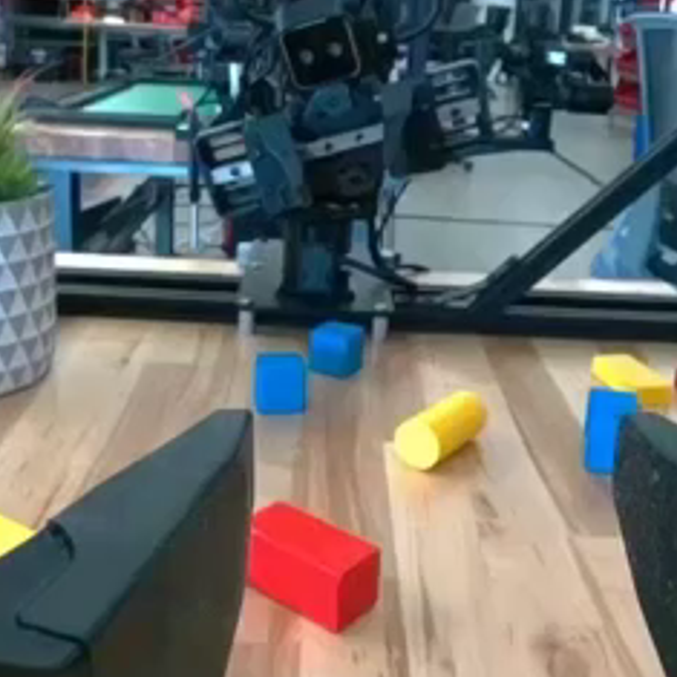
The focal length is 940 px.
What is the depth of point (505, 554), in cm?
46.8
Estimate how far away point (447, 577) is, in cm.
44.6
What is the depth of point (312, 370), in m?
0.683
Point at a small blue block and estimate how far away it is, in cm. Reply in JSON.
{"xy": [280, 390], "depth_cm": 61.1}
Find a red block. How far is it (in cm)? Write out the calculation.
Pixel: (312, 574)
Edge pixels: (291, 608), (331, 525)
Span in pixels = √((331 − 291)² + (608 − 525)²) = 92 px
Actual span ≈ 4.0 cm
Depth = focal length × actual span ÷ span in pixels = 940 × 4.0 ÷ 92 = 40.9 cm
